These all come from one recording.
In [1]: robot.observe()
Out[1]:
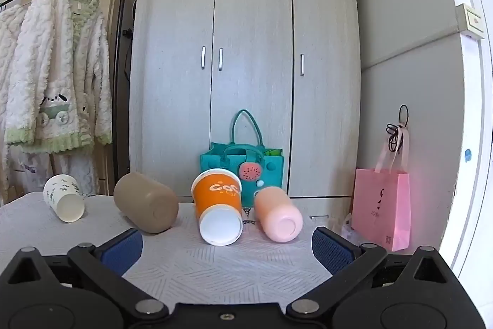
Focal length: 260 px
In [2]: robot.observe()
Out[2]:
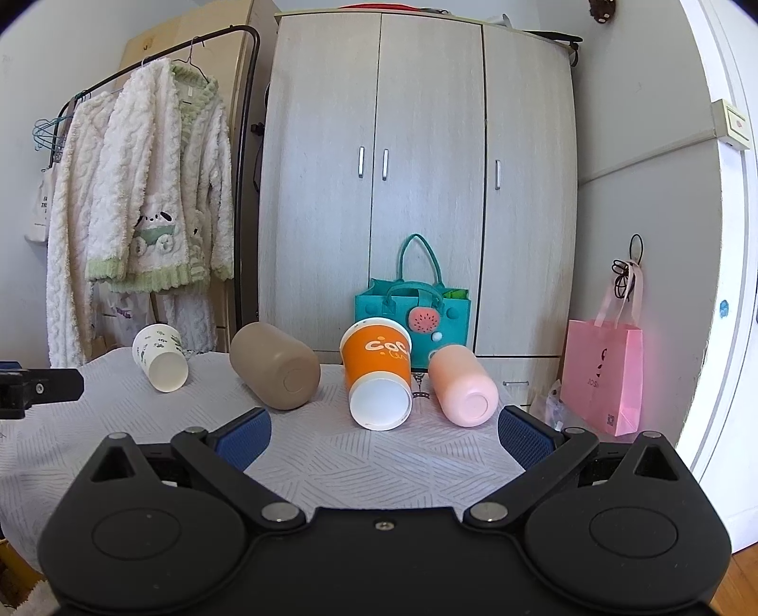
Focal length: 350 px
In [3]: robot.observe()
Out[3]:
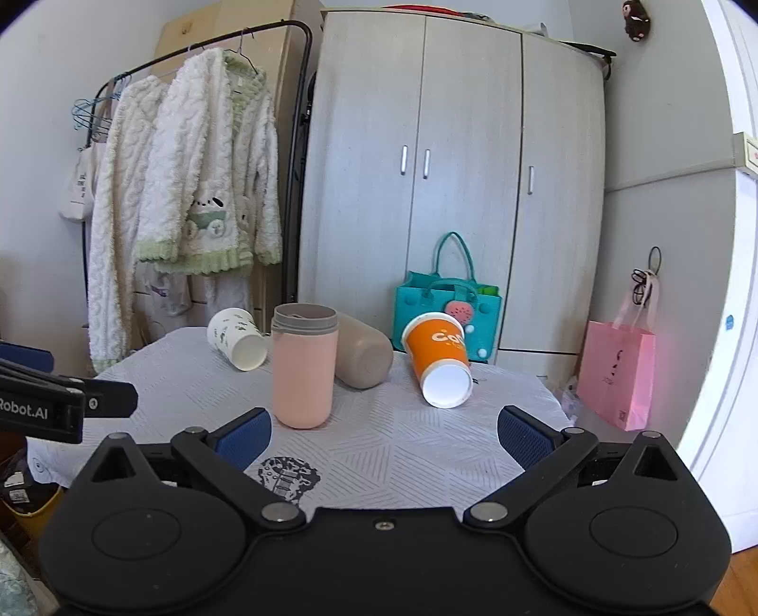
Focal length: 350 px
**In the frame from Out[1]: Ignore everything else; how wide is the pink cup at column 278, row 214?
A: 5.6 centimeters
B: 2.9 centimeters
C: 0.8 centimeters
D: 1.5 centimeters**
A

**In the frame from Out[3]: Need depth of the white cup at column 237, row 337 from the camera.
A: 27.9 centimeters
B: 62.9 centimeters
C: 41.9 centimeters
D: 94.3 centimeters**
C

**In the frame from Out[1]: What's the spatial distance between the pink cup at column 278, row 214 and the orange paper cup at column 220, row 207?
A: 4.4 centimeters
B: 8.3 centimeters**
B

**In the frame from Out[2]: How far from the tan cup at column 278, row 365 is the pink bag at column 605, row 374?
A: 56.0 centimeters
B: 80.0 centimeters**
B

